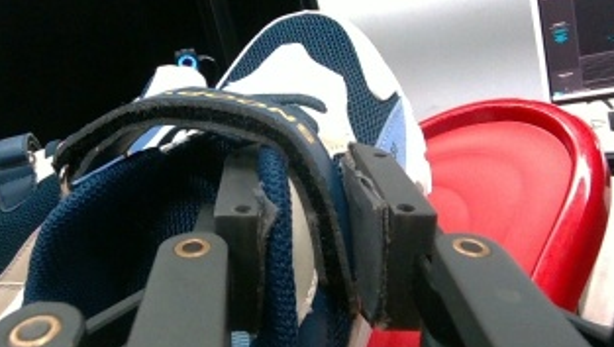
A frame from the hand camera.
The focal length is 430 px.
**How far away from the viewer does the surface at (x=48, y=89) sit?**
approx. 103.8 centimeters

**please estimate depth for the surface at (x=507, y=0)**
approx. 136.6 centimeters

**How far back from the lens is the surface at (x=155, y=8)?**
approx. 128.9 centimeters

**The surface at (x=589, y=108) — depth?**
approx. 136.8 centimeters

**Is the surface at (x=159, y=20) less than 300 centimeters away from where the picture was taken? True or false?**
true

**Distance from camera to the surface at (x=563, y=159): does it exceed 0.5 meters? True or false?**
false

